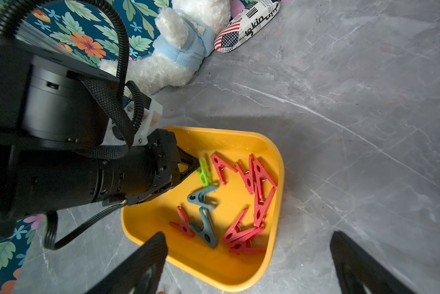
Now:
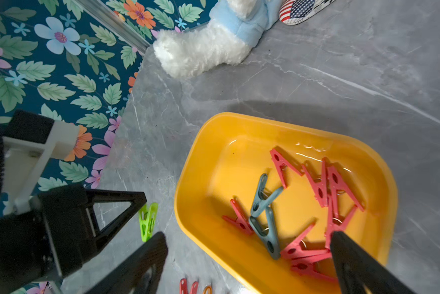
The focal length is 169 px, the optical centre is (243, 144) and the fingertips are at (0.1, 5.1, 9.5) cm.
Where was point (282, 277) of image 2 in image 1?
[223, 260]
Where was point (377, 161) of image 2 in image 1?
[273, 149]
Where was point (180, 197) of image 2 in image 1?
[128, 211]
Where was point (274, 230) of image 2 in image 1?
[209, 223]
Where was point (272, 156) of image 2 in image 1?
[212, 160]
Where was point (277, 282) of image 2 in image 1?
[220, 265]
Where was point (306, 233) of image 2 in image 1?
[241, 218]
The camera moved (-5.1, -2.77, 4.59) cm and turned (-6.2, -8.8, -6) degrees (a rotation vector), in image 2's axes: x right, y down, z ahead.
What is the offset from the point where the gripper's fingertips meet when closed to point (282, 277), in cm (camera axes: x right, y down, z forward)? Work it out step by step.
In image 1: (223, 260)
Lens distortion: small
With the camera's turn undone = (223, 260) rotated by (6.2, 8.8, 6) degrees = (239, 233)
Disparity in y = 233 - 277 = -44 px
Pixels from centre = 233 - 144 = 89 px
Depth = (focal length × move down - pixels from centre × move ahead) / disparity = (169 × (-2.77) - 89 × 4.59) / (-44) = (-468.13 - 408.51) / (-44) = -876.64 / (-44) = 19.9 cm
Right of the camera ≈ 4.5 cm
Down from the camera ≈ 14.7 cm
From the fingertips = (right, down, depth) - fingertips = (4.5, 14.7, 19.9) - (0.1, 5.1, 9.5) = (4.4, 9.6, 10.4) cm
Between the fingers? no
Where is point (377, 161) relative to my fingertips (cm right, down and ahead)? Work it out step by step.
In image 1: (273, 149)
Lens distortion: small
With the camera's turn undone = (273, 149) rotated by (6.2, 8.8, 6) degrees = (301, 135)
Disparity in x = 301 - 377 = -76 px
Pixels from centre = 301 - 243 = 58 px
Depth = (focal length × move right - pixels from centre × move ahead) / disparity = (169 × (-5.1) - 58 × 4.59) / (-76) = (-861.9 - 266.22) / (-76) = -1128.12 / (-76) = 14.8 cm
Right of the camera = (x - centre x) × depth / focal length = (377 - 243) × 14.8 / 169 = 11.7 cm
Down from the camera = (y - centre y) × depth / focal length = (161 - 144) × 14.8 / 169 = 1.5 cm
From the fingertips = (right, down, depth) - fingertips = (11.7, 1.5, 14.8) - (0.1, 5.1, 9.5) = (11.6, -3.6, 5.3) cm
Between the fingers? no
